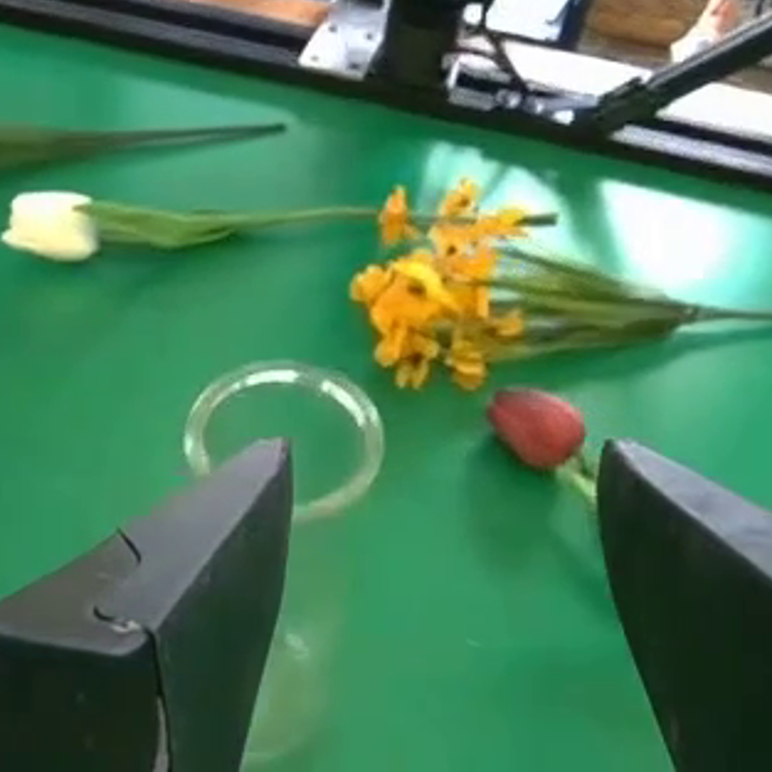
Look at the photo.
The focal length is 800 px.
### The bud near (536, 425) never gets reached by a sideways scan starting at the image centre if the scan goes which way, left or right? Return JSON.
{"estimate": "left"}

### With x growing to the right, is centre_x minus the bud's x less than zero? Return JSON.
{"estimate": "yes"}

